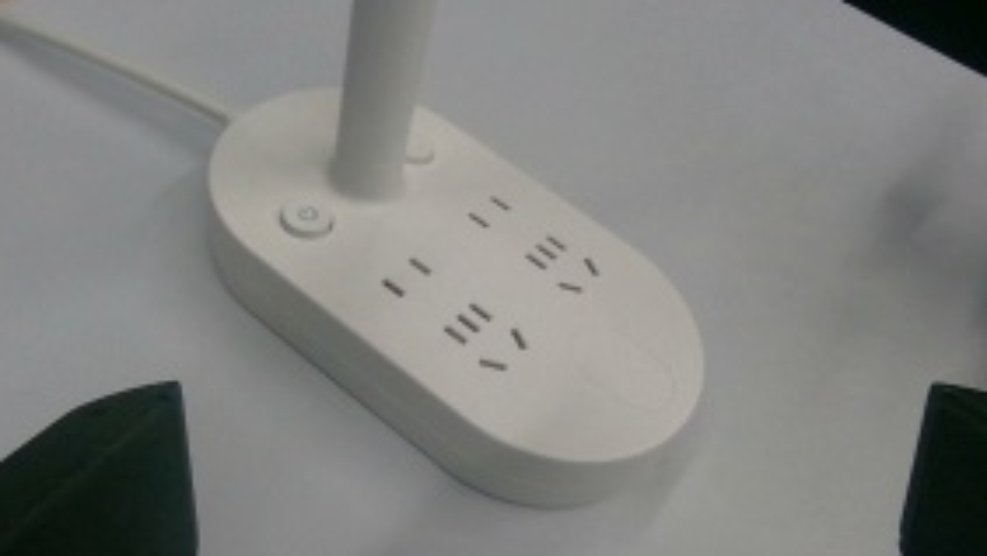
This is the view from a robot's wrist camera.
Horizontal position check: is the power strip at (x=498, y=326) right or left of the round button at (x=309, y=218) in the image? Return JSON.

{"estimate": "right"}

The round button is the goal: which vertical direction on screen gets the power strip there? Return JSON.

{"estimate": "up"}

